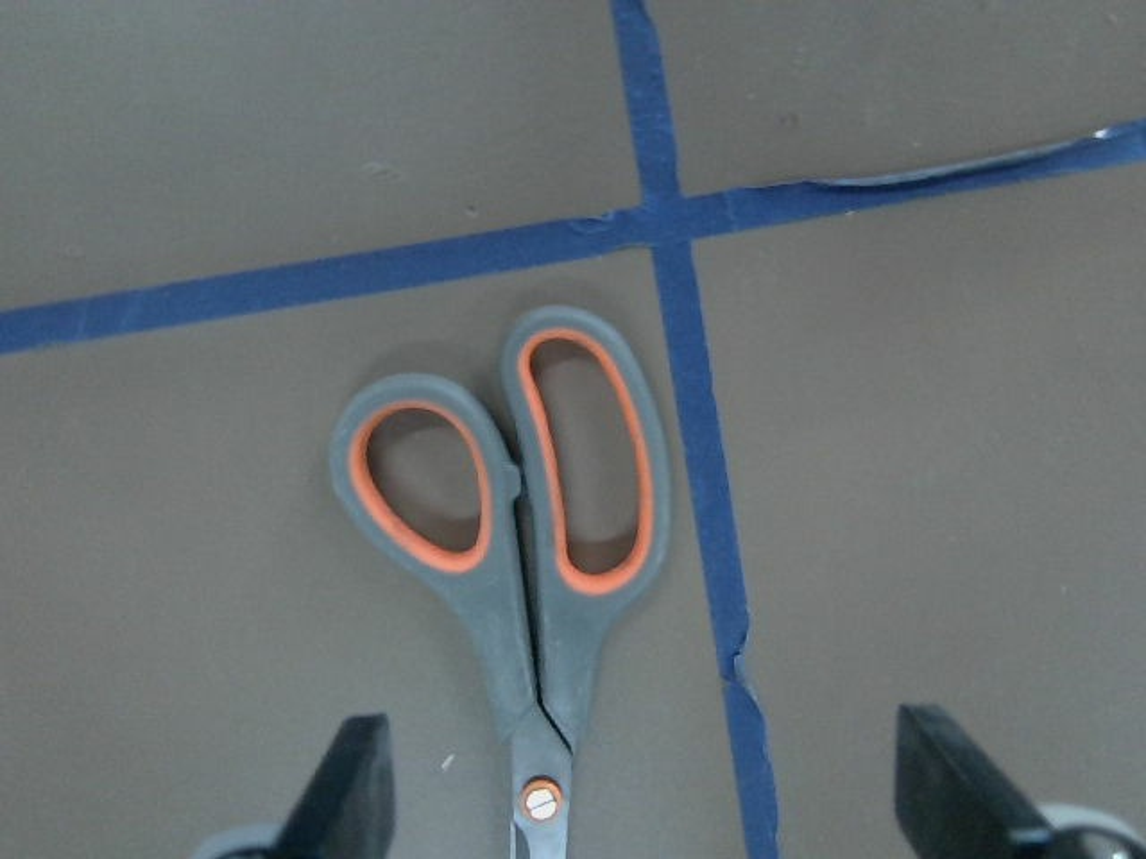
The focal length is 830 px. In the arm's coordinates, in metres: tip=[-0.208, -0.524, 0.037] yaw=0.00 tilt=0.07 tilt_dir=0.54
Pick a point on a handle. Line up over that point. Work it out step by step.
Handle: pixel (579, 607)
Going straight down, the gripper lands at: (613, 646)
Gap right in the picture ≈ -0.008 m
Gap up in the picture ≈ 0.011 m
Picture right, in the arm's axes = (cos(yaw), sin(yaw)) = (cos(0.00), sin(0.00)) = (1.000, 0.000)
Picture up, in the arm's axes = (-sin(yaw), cos(yaw)) = (0.000, 1.000)
Move = gap right × picture right + gap up × picture up = -0.008 × (1.000, 0.000) + 0.011 × (0.000, 1.000) = (-0.008, 0.011) m
Goal = tip + move = (-0.208, -0.524) + (-0.008, 0.011) = (-0.216, -0.513) m
Distance to move = √((-0.008)² + 0.011²) = 0.014 m
Already lined up (within 0.02 m)? 0.014 < 0.02, so yes
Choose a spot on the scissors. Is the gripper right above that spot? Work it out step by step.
Scissors: pixel (539, 625)
Going straight down, the gripper lands at: (613, 646)
Gap right in the picture ≈ -0.018 m
Gap up in the picture ≈ 0.007 m
Picture right, in the arm's axes = (cos(yaw), sin(yaw)) = (cos(0.00), sin(0.00)) = (1.000, 0.000)
Picture up, in the arm's axes = (-sin(yaw), cos(yaw)) = (0.000, 1.000)
Move = gap right × picture right + gap up × picture up = -0.018 × (1.000, 0.000) + 0.007 × (0.000, 1.000) = (-0.018, 0.007) m
Goal = tip + move = (-0.208, -0.524) + (-0.018, 0.007) = (-0.226, -0.517) m
Distance to move = √((-0.018)² + 0.007²) = 0.019 m
Lined up (within 0.02 m)? 0.019 < 0.02, so yes
